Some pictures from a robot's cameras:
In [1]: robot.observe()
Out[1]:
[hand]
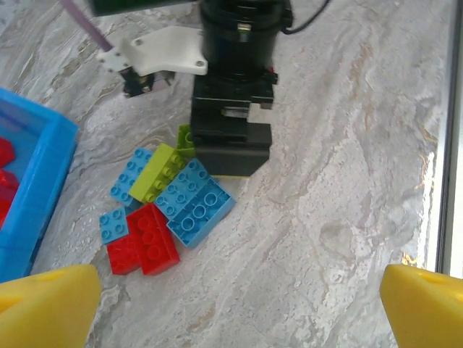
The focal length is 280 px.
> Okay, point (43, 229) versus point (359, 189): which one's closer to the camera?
point (359, 189)
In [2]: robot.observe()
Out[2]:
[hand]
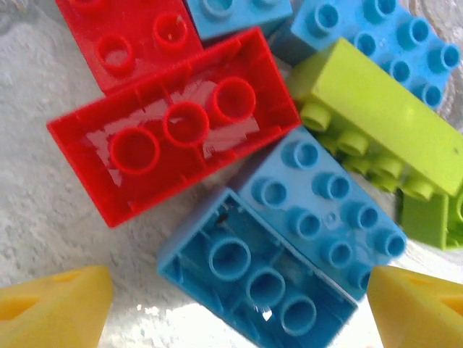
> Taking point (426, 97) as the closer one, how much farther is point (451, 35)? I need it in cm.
2.6 cm
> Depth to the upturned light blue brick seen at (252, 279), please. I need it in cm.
8.9 cm
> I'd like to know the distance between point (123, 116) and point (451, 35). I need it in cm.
14.8 cm
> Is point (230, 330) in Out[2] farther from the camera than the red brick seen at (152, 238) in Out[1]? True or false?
false
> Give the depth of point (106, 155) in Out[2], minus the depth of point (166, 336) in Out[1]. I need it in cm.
-17.0 cm
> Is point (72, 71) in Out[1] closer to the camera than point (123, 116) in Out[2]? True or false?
false
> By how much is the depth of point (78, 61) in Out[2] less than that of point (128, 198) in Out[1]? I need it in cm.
20.9 cm
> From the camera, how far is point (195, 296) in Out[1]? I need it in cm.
26.9 cm
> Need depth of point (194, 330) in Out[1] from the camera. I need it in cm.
25.8 cm
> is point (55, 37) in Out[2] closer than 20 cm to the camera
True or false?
true
